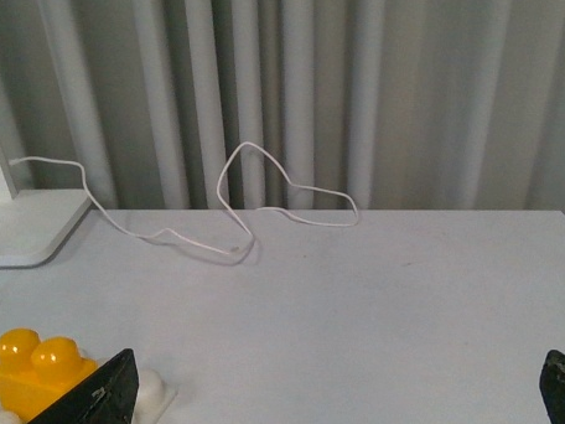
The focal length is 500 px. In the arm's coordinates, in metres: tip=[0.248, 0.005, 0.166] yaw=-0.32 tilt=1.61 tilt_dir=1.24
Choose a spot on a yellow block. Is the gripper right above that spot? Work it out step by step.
Yellow block: pixel (39, 368)
Going straight down, the gripper lands: below the image
Offset right in the image ~ -0.155 m
Offset up in the image ~ 0.141 m
Image right, in the arm's axes = (cos(yaw), sin(yaw)) = (cos(-0.32), sin(-0.32)) = (0.949, -0.315)
Image up, in the arm's axes = (-sin(yaw), cos(yaw)) = (0.315, 0.949)
Move = offset right * image right + offset up * image up = -0.155 * (0.949, -0.315) + 0.141 * (0.315, 0.949) = (-0.103, 0.183) m
Goal = tip + move = (0.248, 0.005) + (-0.103, 0.183) = (0.145, 0.188) m
Distance to move = sqrt((-0.103)**2 + 0.183**2) = 0.210 m
Lined up (within 0.02 m)? 0.210 >= 0.02, so no
